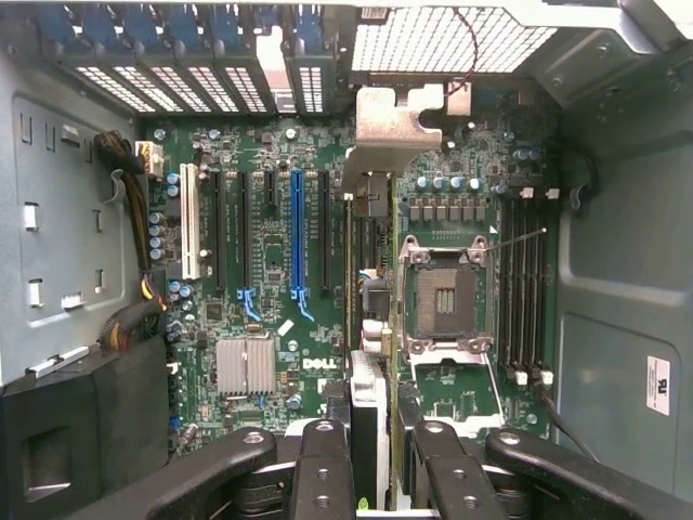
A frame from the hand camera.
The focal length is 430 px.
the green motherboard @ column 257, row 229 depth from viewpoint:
13 inches.
